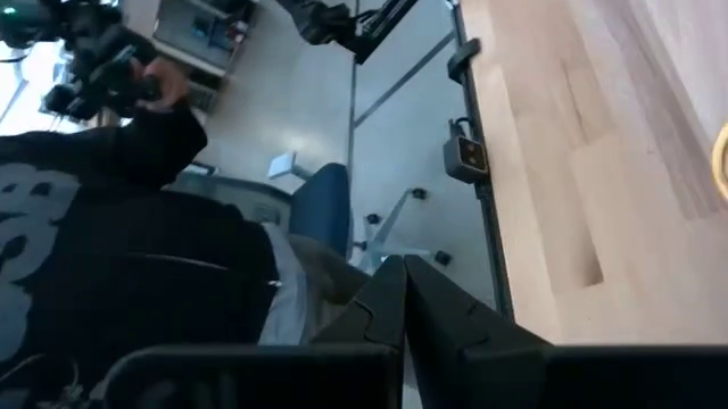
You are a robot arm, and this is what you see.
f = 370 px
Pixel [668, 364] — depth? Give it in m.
The depth is 0.03 meters.

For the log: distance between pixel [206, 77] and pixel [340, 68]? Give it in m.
Just about 3.51 meters.

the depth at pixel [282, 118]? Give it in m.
Roughly 4.34 meters from the viewpoint.

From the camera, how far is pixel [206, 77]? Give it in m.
Pixel [206, 77] sits about 5.84 meters away.

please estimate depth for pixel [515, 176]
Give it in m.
Looks like 0.42 meters.

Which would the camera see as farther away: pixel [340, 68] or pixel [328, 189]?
My answer is pixel [340, 68].

